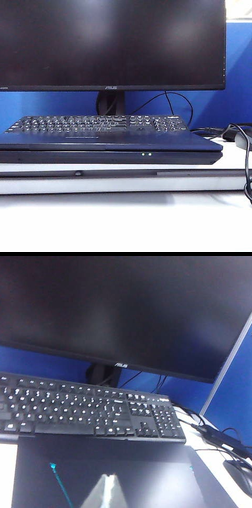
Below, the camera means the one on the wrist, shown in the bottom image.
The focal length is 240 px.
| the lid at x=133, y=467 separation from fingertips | 13 inches. |
